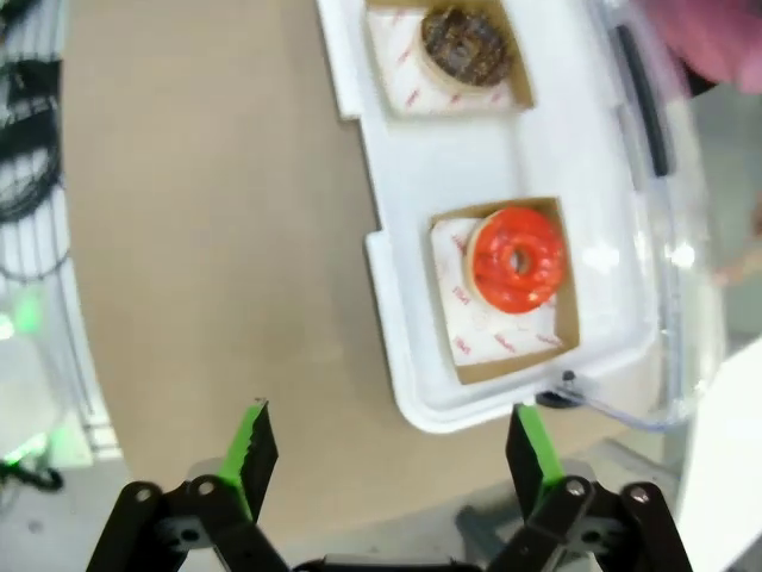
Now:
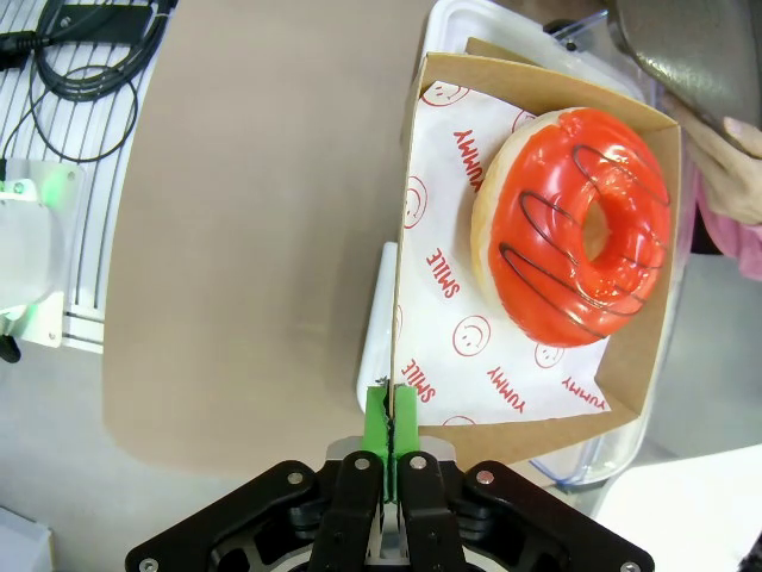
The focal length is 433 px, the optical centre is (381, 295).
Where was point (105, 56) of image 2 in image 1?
[27, 165]
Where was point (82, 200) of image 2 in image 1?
[58, 312]
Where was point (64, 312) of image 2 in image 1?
[85, 427]
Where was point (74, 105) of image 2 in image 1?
[17, 223]
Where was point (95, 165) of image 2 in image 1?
[57, 274]
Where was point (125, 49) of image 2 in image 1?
[42, 149]
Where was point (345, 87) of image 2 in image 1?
[259, 89]
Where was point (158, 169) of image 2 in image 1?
[103, 253]
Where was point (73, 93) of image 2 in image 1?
[13, 213]
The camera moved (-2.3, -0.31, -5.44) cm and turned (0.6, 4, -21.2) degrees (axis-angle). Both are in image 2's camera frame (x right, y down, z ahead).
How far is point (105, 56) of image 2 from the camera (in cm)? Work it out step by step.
Same point in image 1: (27, 165)
Lens distortion: too large to triangulate
Depth by eye ≈ 42.4 cm
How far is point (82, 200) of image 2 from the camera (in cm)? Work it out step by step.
Same point in image 1: (58, 312)
Lens distortion: too large to triangulate
Depth by eye ≈ 45.4 cm
